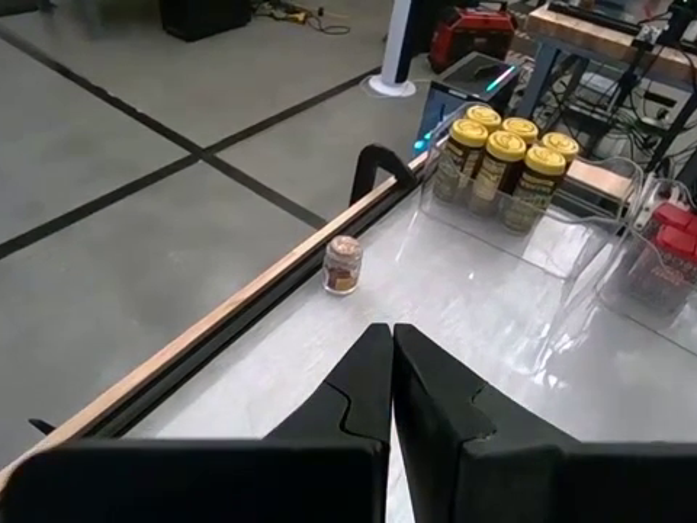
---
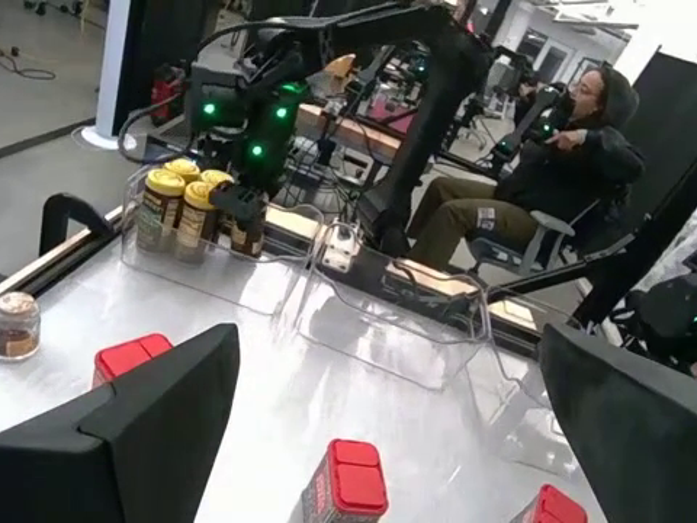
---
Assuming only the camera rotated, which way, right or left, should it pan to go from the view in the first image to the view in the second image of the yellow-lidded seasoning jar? right
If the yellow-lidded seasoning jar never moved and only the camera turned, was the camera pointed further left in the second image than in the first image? no
